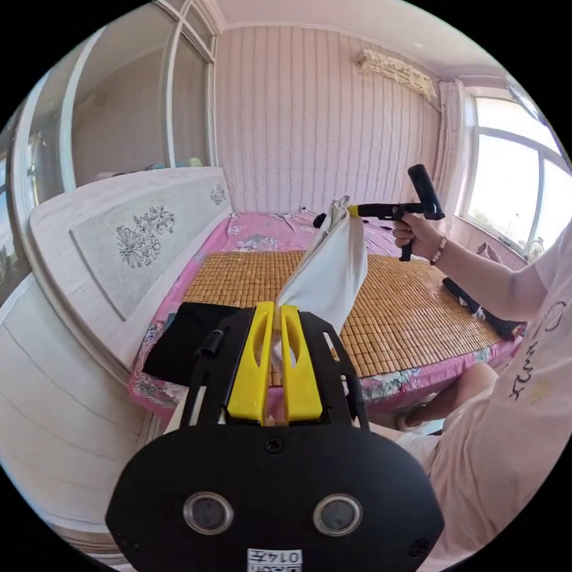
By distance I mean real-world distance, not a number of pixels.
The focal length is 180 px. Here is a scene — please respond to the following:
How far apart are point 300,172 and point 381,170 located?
1.037m

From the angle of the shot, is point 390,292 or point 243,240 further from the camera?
point 243,240

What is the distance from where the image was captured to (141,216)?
0.586 meters

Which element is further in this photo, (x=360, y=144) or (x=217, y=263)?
(x=360, y=144)

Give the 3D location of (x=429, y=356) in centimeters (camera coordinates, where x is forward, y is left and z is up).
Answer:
(54.9, -56.5, -26.2)

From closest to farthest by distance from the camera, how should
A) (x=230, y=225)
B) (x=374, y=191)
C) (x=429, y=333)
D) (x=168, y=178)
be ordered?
(x=429, y=333) < (x=168, y=178) < (x=230, y=225) < (x=374, y=191)

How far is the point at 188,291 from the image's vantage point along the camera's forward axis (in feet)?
2.677

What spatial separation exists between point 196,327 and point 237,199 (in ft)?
6.276

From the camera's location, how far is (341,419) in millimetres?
54

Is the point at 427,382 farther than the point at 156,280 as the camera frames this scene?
No

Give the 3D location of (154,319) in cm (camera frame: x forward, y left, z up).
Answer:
(63.7, 54.9, -12.8)

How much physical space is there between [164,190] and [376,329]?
1194 mm

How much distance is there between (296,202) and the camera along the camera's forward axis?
211.7cm

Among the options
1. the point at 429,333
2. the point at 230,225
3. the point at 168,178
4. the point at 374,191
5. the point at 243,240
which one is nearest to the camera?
the point at 429,333

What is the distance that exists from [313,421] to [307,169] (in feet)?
7.613

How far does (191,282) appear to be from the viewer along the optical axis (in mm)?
875

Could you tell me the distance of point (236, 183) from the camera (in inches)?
75.89

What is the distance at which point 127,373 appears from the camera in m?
0.458

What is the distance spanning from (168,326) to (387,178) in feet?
8.780

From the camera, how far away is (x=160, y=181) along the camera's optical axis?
722mm

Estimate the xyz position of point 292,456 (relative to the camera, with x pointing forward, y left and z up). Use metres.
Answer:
(0.039, -0.002, -0.049)

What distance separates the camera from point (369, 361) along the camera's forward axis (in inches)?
21.43

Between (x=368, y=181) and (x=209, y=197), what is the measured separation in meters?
1.850
